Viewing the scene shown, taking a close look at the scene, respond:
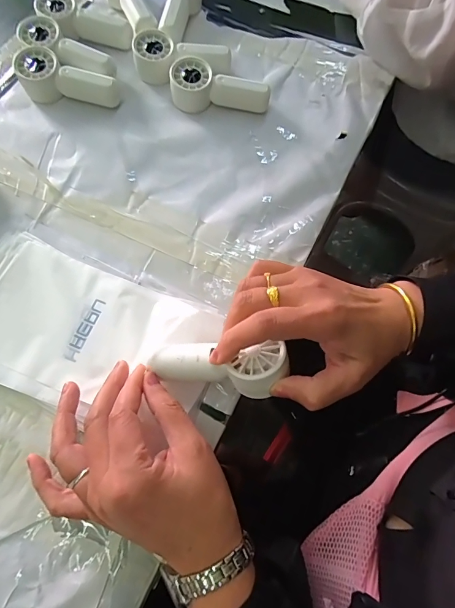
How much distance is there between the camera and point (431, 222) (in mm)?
769

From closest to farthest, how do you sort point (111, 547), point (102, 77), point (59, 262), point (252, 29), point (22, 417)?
point (111, 547) < point (22, 417) < point (59, 262) < point (102, 77) < point (252, 29)

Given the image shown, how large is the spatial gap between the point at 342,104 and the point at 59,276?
0.374 m

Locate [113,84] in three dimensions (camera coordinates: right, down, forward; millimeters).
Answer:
(-125, -239, 405)

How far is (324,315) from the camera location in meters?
0.251

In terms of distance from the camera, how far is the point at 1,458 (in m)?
0.293

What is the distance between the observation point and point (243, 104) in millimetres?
423

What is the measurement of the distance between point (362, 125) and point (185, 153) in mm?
211

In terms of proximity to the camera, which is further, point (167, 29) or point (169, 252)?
point (167, 29)

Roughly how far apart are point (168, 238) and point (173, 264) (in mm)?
29

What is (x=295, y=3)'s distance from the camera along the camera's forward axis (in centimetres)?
50.9

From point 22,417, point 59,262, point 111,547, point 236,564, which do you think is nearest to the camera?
point 236,564

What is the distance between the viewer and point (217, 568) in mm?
234

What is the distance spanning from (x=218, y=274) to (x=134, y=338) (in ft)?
0.323

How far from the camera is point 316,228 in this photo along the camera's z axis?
37.9cm

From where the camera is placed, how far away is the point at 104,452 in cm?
24.1

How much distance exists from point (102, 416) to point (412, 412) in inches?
11.82

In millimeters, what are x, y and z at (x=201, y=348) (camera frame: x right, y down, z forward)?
(-20, 35, 291)

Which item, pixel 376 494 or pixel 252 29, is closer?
pixel 376 494

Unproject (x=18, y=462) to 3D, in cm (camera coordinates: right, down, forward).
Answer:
(-16.4, 12.4, 29.2)

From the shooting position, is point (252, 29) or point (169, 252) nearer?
point (169, 252)

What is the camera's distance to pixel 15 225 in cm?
36.7

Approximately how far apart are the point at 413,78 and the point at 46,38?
0.434 m
